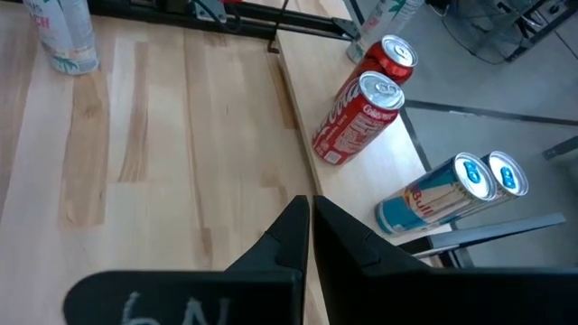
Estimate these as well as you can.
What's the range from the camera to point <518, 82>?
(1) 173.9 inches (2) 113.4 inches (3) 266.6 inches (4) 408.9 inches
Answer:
(2)
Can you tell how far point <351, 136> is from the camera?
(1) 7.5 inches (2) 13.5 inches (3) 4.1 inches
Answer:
(2)
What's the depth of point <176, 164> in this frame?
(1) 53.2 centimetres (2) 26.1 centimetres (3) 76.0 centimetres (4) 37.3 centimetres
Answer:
(4)
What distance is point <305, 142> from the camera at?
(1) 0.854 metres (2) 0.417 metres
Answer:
(2)
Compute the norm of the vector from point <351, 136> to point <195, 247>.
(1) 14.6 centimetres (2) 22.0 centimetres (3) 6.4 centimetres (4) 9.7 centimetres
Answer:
(2)
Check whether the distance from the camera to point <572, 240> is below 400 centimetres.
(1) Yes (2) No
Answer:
(1)
